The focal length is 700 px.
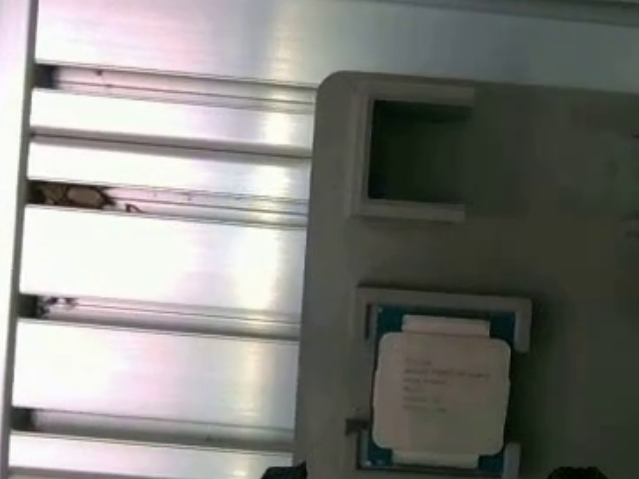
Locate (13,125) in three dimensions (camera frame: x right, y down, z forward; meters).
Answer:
(-0.105, -0.039, 0.249)

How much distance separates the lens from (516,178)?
0.230 m

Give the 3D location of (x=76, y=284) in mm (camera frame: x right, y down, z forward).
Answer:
(-84, 15, 251)

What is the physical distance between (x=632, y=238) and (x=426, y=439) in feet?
0.318

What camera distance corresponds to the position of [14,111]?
0.248 meters

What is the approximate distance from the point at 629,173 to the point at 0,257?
218 millimetres

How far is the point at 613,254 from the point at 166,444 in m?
0.170

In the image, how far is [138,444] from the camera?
0.833 feet

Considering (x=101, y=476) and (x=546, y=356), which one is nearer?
(x=546, y=356)

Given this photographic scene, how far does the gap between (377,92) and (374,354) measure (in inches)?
3.48

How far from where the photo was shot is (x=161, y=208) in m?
0.249

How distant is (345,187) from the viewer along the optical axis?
0.769 ft

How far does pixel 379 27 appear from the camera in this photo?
23.6 centimetres

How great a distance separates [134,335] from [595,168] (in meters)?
0.169

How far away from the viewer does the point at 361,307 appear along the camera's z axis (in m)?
0.225

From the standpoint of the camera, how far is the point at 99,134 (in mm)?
248

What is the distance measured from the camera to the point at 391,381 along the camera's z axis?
0.223m

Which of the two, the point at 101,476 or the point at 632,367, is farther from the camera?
the point at 101,476

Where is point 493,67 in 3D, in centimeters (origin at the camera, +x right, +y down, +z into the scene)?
(6.0, -5.9, 23.4)

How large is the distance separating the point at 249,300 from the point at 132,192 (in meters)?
0.055

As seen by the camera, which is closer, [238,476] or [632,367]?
[632,367]
